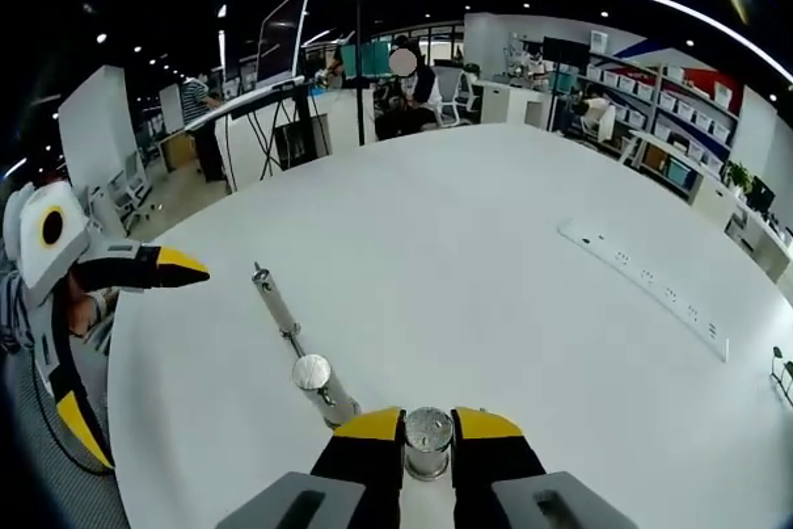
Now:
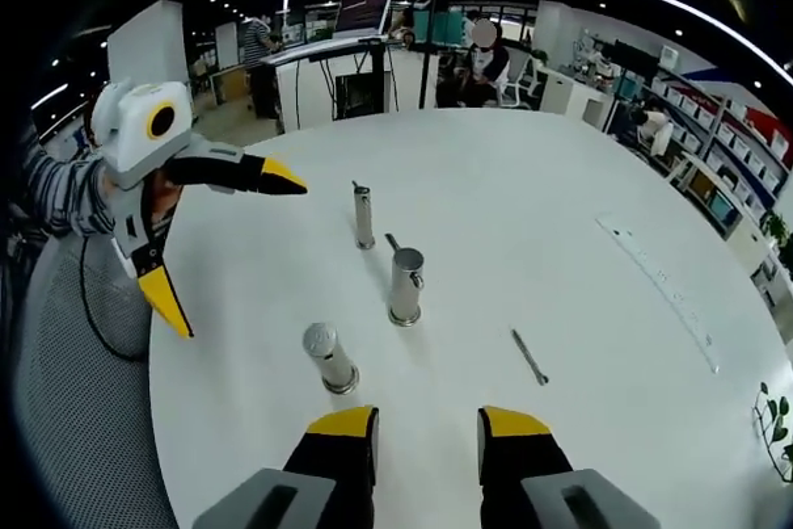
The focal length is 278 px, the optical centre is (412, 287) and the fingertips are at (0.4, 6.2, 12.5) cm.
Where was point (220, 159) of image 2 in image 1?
[118, 257]
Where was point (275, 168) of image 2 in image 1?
[172, 257]
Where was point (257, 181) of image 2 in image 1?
[158, 275]
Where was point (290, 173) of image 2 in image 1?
[188, 260]
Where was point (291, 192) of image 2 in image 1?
[195, 280]
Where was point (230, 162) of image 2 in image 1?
[126, 258]
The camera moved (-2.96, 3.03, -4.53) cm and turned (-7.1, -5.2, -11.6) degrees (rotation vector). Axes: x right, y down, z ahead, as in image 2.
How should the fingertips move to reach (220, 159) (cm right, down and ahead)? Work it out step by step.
Match in image 1: (118, 257)
Lens distortion: too large to triangulate
Depth by eye ≈ 17.5 cm
Right of the camera ≈ -16.2 cm
Down from the camera ≈ -10.8 cm
Offset = (right, down, depth) − fingertips = (-16.2, -10.8, 17.5) − (0.4, 6.2, 12.5) = (-16.6, -17.0, 5.0) cm
Between the fingers? no
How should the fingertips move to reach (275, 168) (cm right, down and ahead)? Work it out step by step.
Match in image 1: (172, 257)
Lens distortion: too large to triangulate
Depth by eye ≈ 20.7 cm
Right of the camera ≈ -12.0 cm
Down from the camera ≈ -10.4 cm
Offset = (right, down, depth) − fingertips = (-12.0, -10.4, 20.7) − (0.4, 6.2, 12.5) = (-12.4, -16.6, 8.2) cm
Between the fingers? no
